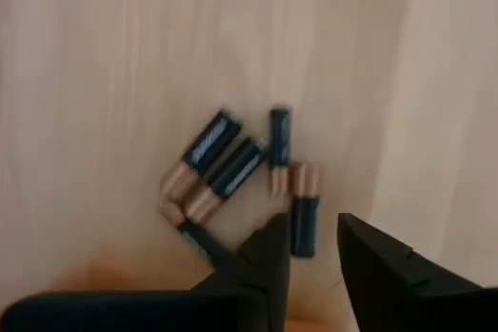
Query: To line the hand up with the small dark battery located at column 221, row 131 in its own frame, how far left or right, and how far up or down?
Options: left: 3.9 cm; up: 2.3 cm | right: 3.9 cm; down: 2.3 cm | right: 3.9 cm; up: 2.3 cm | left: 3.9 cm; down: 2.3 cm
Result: left: 3.9 cm; up: 2.3 cm
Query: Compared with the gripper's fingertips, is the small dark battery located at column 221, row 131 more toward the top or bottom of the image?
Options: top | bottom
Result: top
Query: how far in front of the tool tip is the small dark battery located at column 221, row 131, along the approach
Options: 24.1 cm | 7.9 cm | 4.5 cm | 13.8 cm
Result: 4.5 cm
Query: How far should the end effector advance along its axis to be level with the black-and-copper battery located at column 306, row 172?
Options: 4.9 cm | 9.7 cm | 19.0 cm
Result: 4.9 cm
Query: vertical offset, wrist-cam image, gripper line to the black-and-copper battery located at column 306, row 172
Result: Up: 0.1 cm
